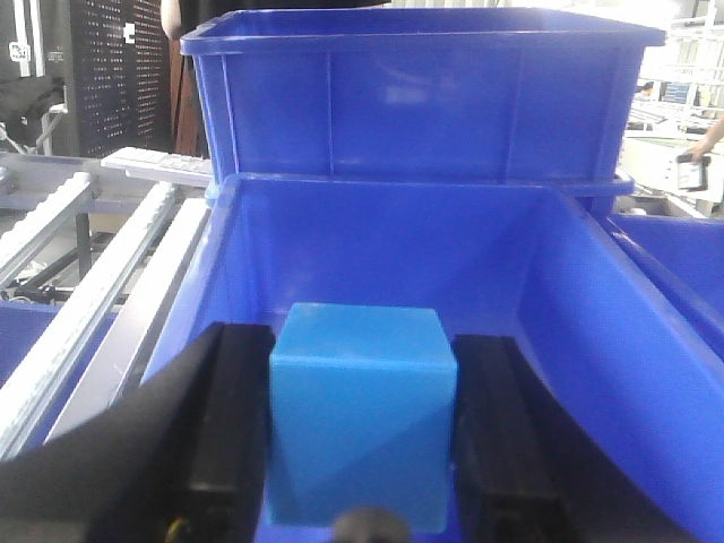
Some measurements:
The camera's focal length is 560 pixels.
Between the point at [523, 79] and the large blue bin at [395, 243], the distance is 0.210 metres.
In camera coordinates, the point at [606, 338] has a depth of 0.461 metres.
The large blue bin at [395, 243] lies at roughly 0.606 metres from the camera.
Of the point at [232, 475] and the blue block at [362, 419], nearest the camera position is the point at [232, 475].
